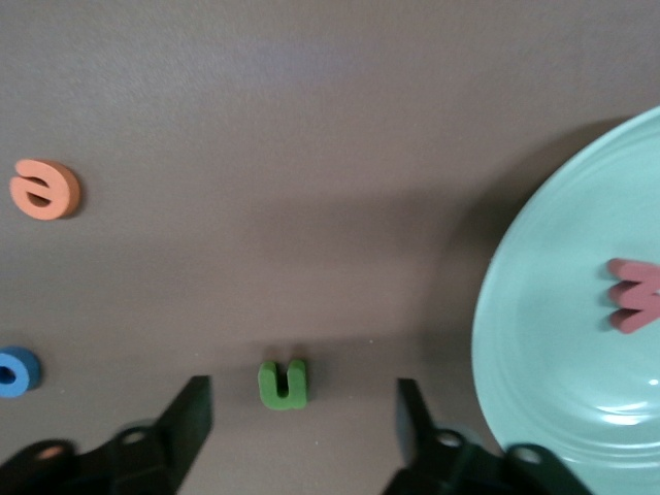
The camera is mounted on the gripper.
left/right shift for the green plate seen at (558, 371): 124mm right
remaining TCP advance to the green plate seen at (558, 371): 32mm
